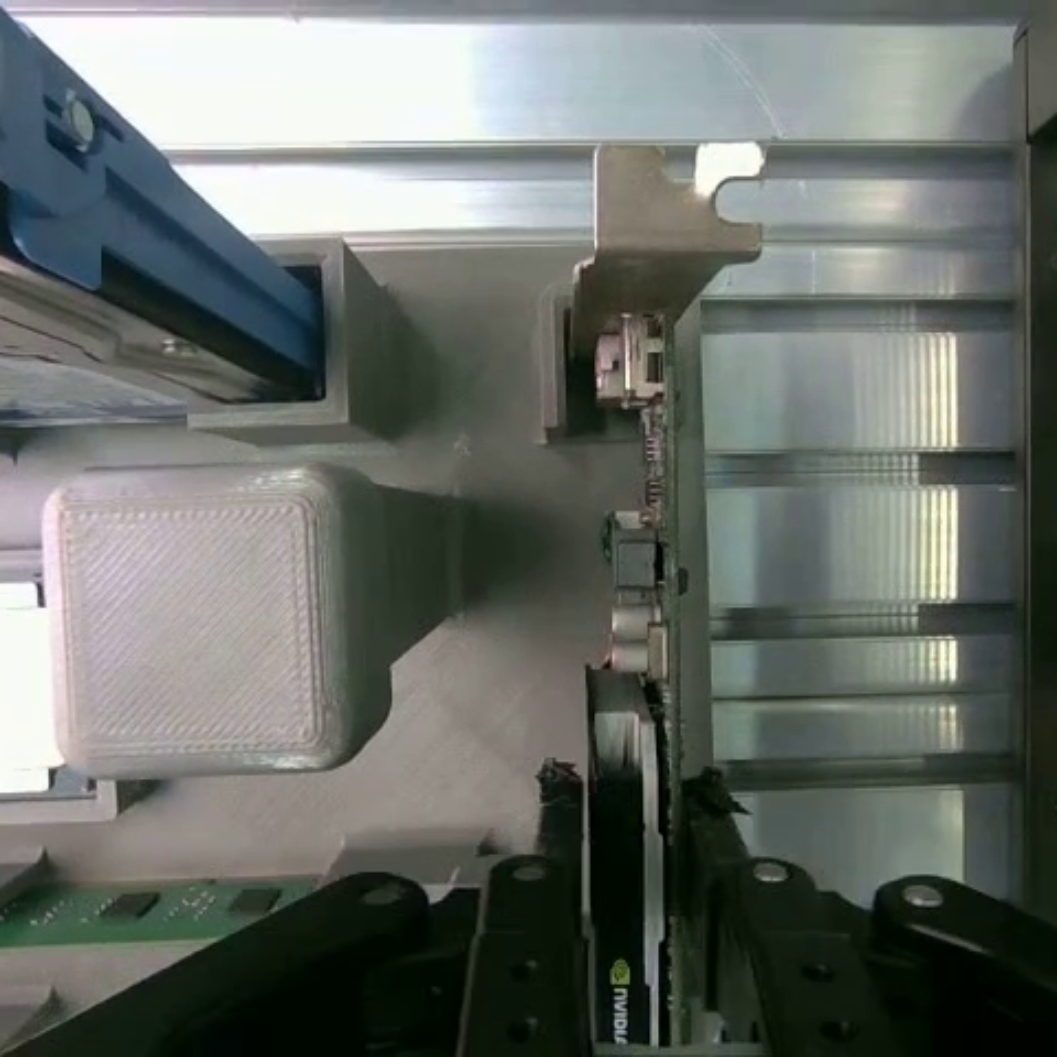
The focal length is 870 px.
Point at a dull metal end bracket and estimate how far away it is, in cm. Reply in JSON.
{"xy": [666, 241], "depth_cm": 9.7}
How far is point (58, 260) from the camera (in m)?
0.093
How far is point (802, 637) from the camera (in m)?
0.227
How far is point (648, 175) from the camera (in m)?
0.096
